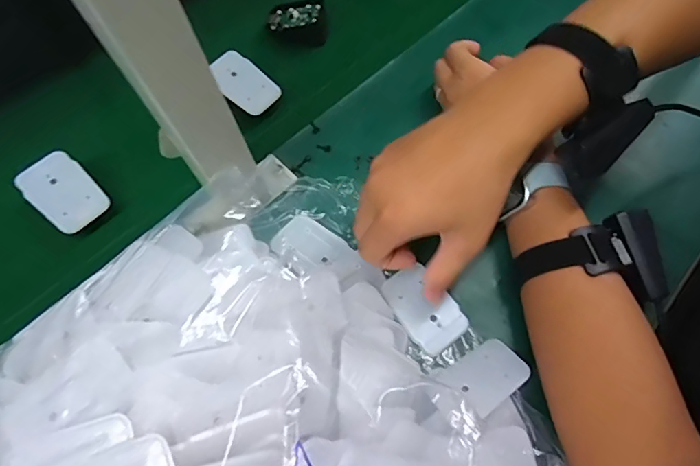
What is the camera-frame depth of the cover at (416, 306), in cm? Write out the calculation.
Edge pixels: (394, 273), (452, 343)
Actual size across the line of sight: about 7.1 cm
Apparent size = sqrt((452 - 394)^2 + (343 - 273)^2) = 91 px
Focal length: about 460 px
Distance from the camera = focal length * actual size / apparent size = 460 * 7.1 / 91 = 35.9 cm
